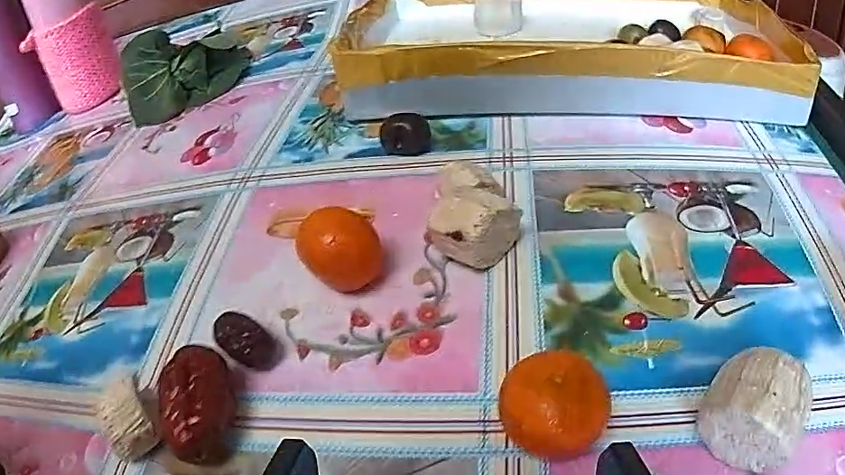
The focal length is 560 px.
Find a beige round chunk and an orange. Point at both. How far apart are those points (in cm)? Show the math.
Beige round chunk: at (755, 408), depth ≈ 13.5 cm
Orange: at (554, 403), depth ≈ 15.5 cm
Gap in the image plane ≈ 5.4 cm
Depth gap = 15.5 − 13.5 = 2.0 cm
Straight-line distance = √(gap in the image plane² + depth gap²) = √(5.4² + 2.0²) = 5.8 cm
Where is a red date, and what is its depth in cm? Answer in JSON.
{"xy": [194, 403], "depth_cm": 17.0}
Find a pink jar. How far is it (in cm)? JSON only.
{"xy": [66, 42], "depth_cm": 38.3}
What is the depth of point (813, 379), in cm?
17.1
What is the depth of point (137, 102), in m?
0.371
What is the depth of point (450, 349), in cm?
20.1
